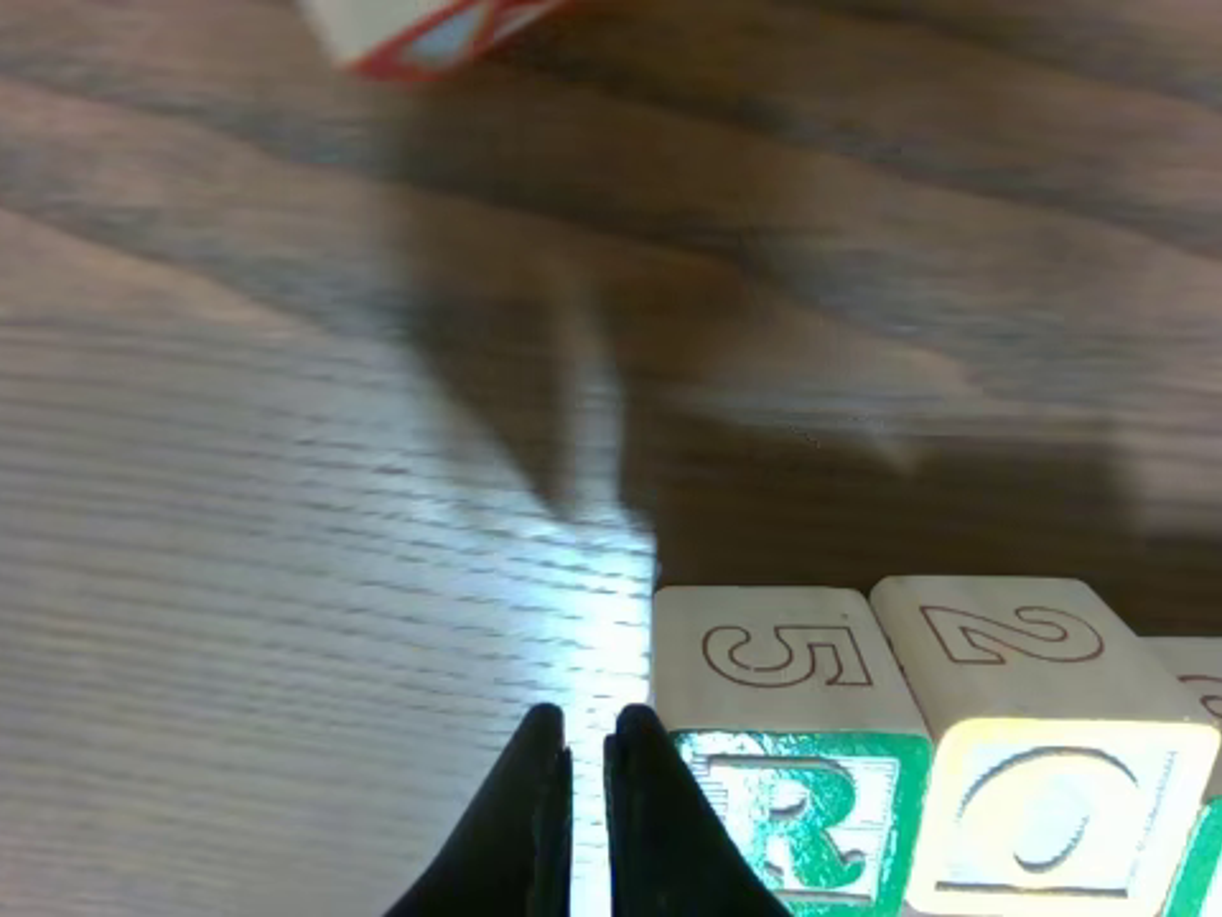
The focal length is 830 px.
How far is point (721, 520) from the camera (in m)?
0.114
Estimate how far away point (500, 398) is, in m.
0.109
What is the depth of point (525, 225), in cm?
10.0
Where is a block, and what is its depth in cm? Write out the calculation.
Location: (1075, 739)
Edge pixels: (938, 746), (1218, 746)
Size in pixels = 1218 - 938 = 280 px
Physical size: about 3.0 cm
Distance from the camera = focal length * physical size / size in pixels = 830 * 3.0 / 280 = 8.9 cm
